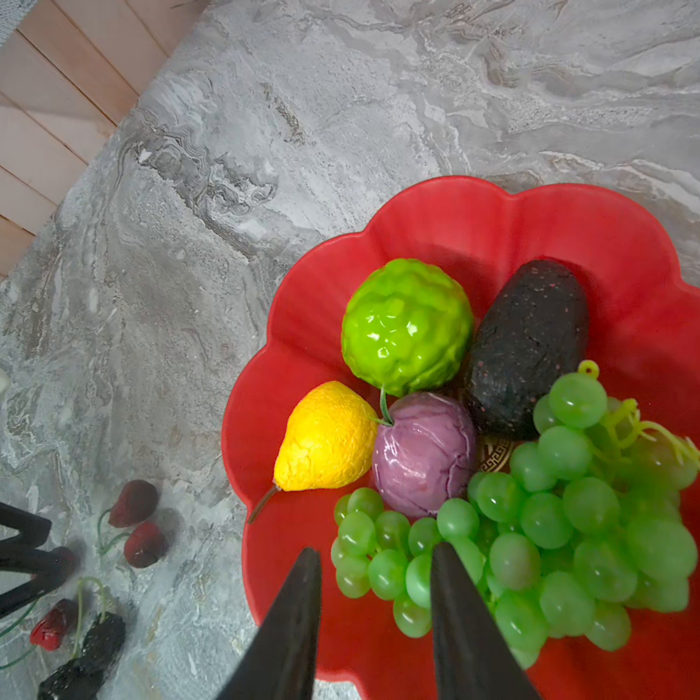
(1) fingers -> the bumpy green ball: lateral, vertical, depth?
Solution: Right by 1.9 centimetres; up by 1.1 centimetres; forward by 10.5 centimetres.
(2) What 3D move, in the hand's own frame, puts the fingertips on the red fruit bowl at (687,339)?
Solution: Right by 14.0 centimetres; up by 1.2 centimetres; forward by 8.9 centimetres.
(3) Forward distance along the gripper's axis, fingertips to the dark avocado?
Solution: 9.3 centimetres.
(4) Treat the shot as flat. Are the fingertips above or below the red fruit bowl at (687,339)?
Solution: Below.
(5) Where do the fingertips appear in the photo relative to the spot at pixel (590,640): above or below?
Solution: Above.
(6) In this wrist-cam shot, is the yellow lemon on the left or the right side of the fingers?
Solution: Left.
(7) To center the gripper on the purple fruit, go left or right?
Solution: Right.
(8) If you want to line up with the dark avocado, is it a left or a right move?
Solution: Right.
